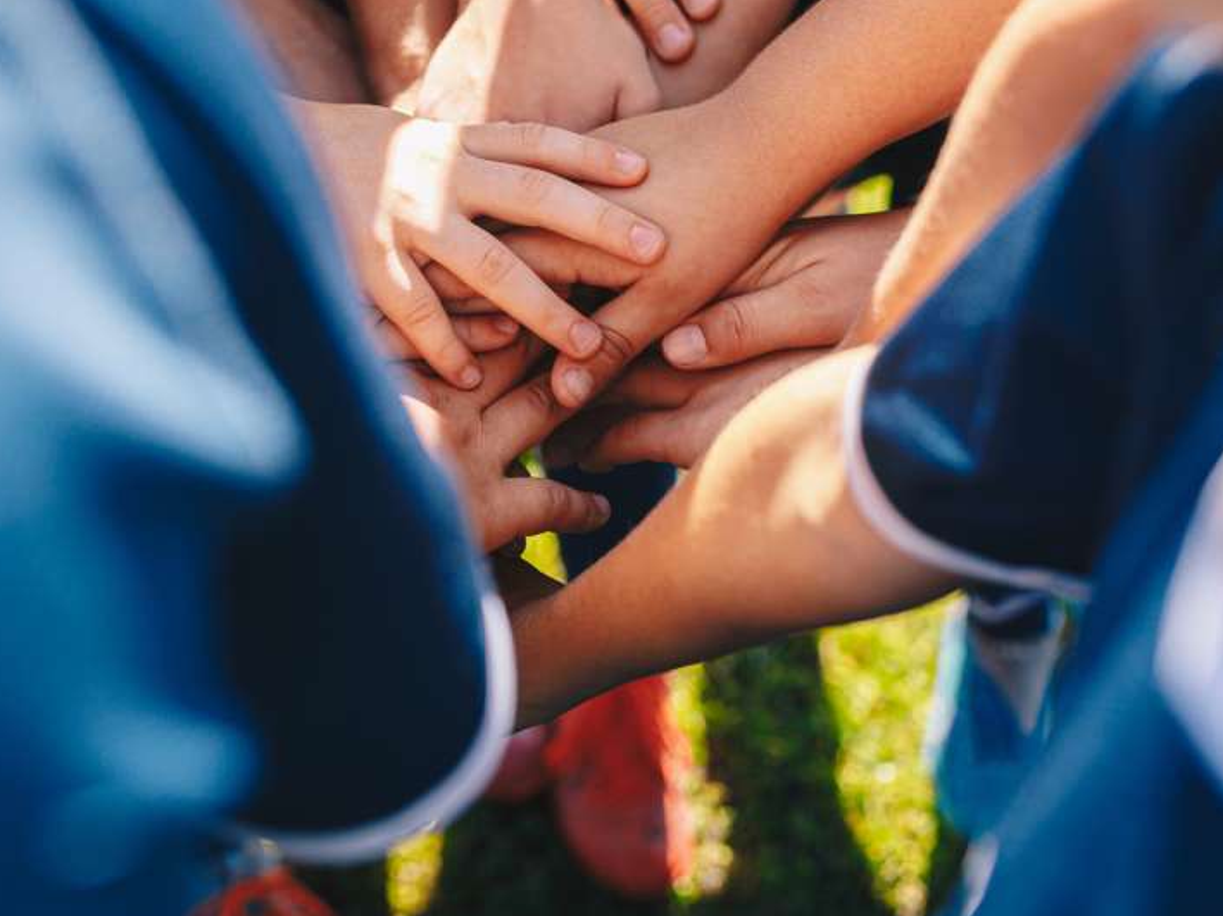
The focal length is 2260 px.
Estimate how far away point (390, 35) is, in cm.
114.5
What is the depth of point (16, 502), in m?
0.610
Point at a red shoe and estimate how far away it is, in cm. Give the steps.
Location: (625, 790)
Endpoints: (611, 692), (640, 896)
Size in pixels = √((640 - 611)² + (896 - 692)²) = 206 px
Actual size ≈ 13.0 cm
Depth = focal length · actual size / size in pixels = 2260 · 13.0 / 206 = 142.6 cm
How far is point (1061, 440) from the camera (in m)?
0.799
